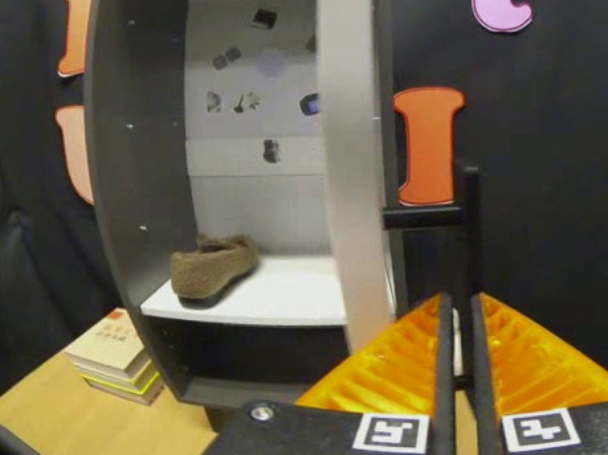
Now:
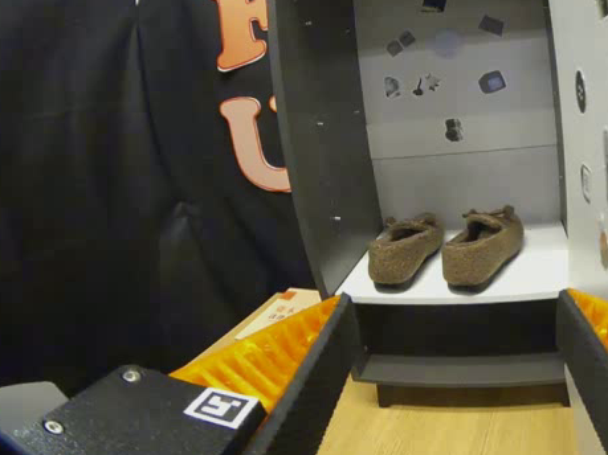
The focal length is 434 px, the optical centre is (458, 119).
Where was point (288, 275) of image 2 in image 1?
[115, 300]
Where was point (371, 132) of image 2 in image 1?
[190, 148]
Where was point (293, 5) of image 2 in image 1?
[119, 2]
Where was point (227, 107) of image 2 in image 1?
[62, 114]
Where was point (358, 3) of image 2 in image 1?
[192, 13]
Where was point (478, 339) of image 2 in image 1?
[297, 371]
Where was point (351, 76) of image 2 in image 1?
[175, 87]
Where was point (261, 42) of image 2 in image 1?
[100, 50]
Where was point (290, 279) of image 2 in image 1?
[118, 305]
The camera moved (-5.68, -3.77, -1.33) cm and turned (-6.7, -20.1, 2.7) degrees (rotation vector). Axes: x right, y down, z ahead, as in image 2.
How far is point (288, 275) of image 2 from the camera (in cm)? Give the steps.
Same point in image 1: (115, 300)
Lens distortion: too large to triangulate
Depth by eye ≈ 102.5 cm
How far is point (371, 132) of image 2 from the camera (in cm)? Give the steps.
Same point in image 1: (190, 148)
Lens distortion: too large to triangulate
Depth by eye ≈ 79.9 cm
